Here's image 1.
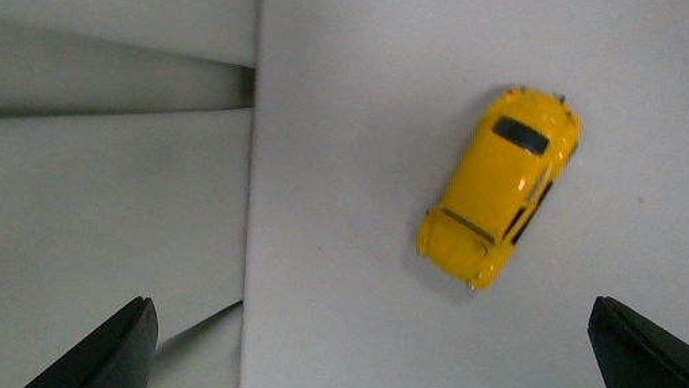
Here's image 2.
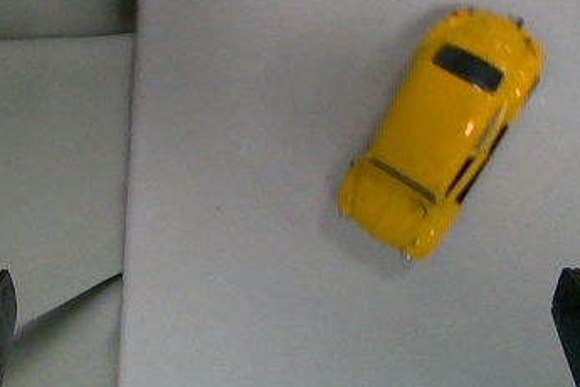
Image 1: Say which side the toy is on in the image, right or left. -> right
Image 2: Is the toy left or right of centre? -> right
